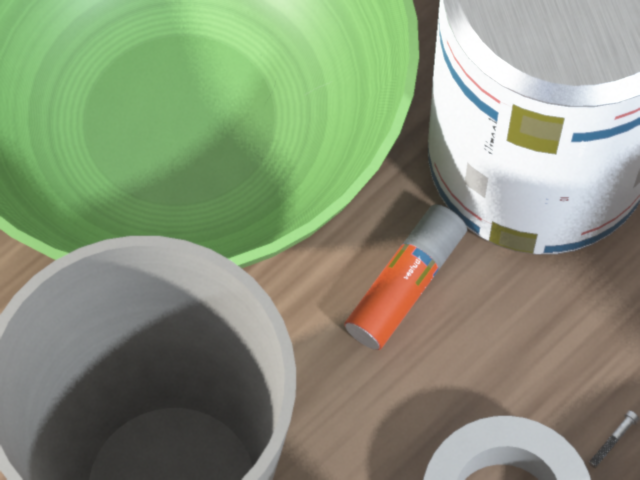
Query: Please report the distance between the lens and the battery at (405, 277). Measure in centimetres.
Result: 56.9 cm
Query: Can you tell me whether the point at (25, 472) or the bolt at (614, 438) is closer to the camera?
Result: the point at (25, 472)
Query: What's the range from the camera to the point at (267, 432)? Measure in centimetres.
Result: 51.1 cm
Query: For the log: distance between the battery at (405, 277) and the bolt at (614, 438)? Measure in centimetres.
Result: 8.2 cm
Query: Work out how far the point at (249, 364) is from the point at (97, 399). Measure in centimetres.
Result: 5.7 cm
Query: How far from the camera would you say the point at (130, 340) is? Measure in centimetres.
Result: 52.2 cm
